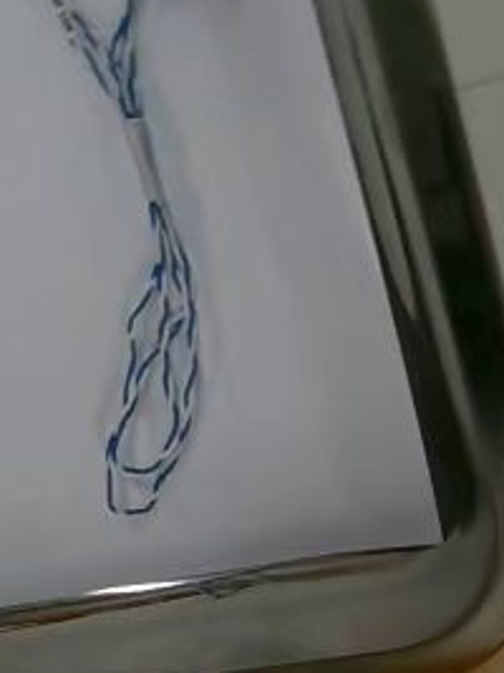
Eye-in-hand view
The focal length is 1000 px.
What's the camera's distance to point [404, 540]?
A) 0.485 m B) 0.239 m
B) 0.239 m
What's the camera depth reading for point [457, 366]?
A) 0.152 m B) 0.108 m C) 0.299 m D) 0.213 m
D) 0.213 m
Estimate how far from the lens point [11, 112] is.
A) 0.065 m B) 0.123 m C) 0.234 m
C) 0.234 m
